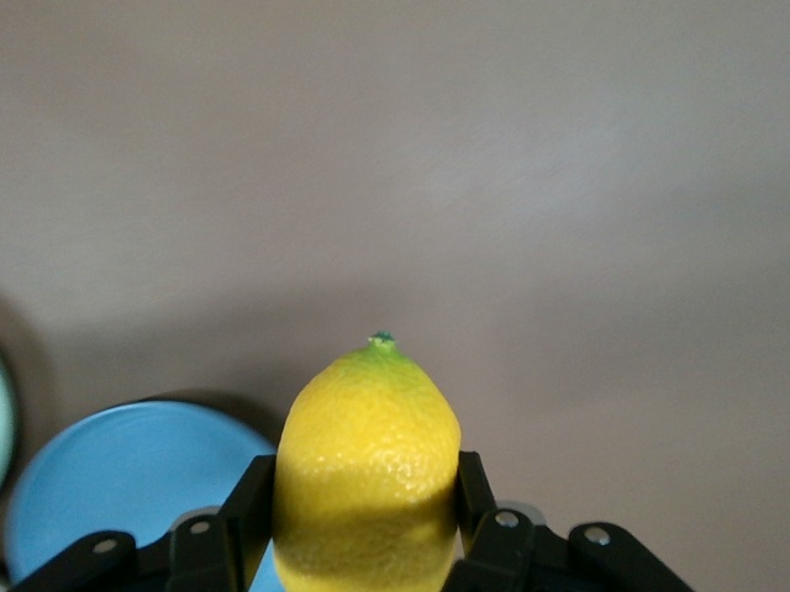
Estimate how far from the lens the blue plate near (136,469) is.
32.6 cm

